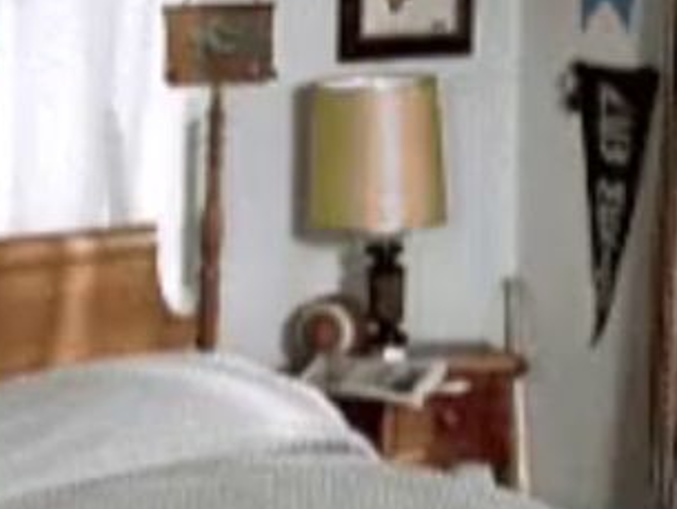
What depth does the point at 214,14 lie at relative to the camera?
16.9 ft

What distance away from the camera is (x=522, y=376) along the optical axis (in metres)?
5.60

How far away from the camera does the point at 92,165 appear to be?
16.5 feet

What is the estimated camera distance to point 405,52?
5451mm

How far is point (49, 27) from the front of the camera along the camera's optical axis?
4.92 metres

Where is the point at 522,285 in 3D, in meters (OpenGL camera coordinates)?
(0.39, -0.07, -5.73)

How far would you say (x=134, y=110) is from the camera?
5.07 meters

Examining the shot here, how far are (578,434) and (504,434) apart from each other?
0.27m

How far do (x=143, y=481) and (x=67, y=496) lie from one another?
146 millimetres

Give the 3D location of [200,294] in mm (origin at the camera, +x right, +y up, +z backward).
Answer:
(-262, -76, -5150)

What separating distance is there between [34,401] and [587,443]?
161 cm

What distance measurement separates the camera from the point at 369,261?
17.6 ft

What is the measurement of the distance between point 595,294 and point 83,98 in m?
1.20

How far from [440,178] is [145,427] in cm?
109

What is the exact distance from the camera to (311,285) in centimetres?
542

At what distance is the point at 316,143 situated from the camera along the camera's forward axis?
17.1ft

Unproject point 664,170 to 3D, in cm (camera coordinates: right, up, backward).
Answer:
(62, 16, -518)

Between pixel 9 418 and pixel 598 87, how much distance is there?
166 centimetres
